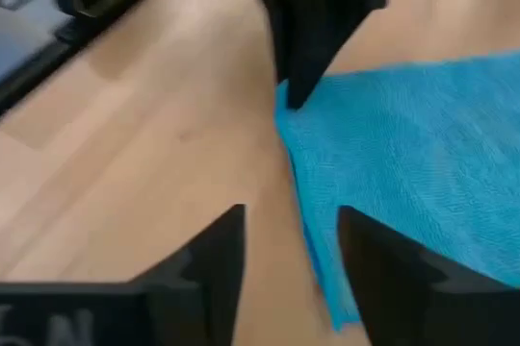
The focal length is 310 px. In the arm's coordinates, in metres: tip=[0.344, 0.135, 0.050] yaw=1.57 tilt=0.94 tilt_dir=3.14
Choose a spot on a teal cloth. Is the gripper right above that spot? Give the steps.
Teal cloth: pixel (425, 142)
Going straight down, the gripper lands at: (278, 275)
Gap right in the image ~ 0.094 m
Gap up in the image ~ 0.080 m
Image right, in the arm's axes = (cos(yaw), sin(yaw)) = (cos(1.57), sin(1.57)) = (0.001, 1.000)
Image up, in the arm's axes = (-sin(yaw), cos(yaw)) = (-1.000, 0.001)
Move = gap right * image right + gap up * image up = 0.094 * (0.001, 1.000) + 0.080 * (-1.000, 0.001) = (-0.080, 0.094) m
Target = tip + move = (0.344, 0.135) + (-0.080, 0.094) = (0.264, 0.229) m
Distance to move = sqrt((-0.080)**2 + 0.094**2) = 0.123 m
Lined up (within 0.02 m)? 0.123 >= 0.02, so no
